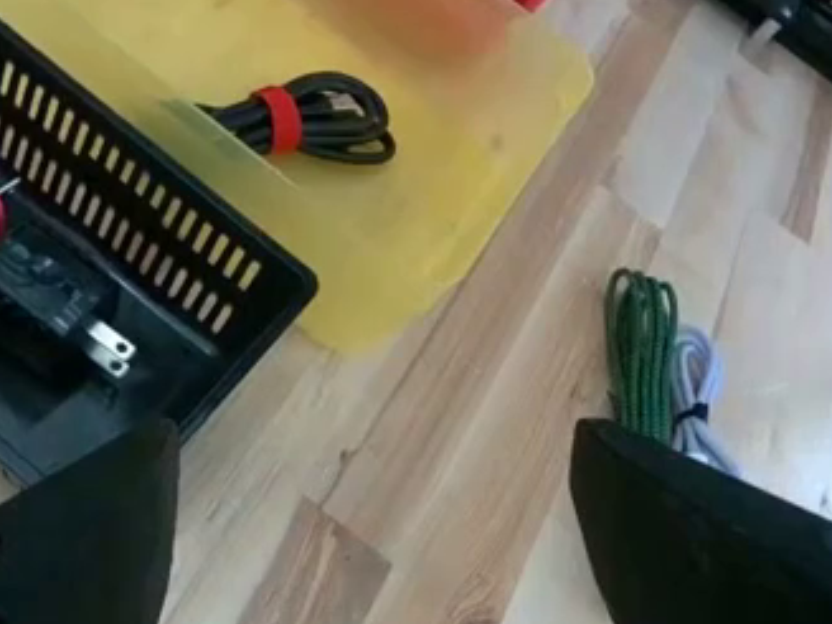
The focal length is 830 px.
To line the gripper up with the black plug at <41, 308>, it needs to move 9cm left.
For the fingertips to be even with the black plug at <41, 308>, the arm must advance 14cm.
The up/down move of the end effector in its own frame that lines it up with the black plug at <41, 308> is 3cm down.
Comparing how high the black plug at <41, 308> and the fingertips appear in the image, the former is higher.
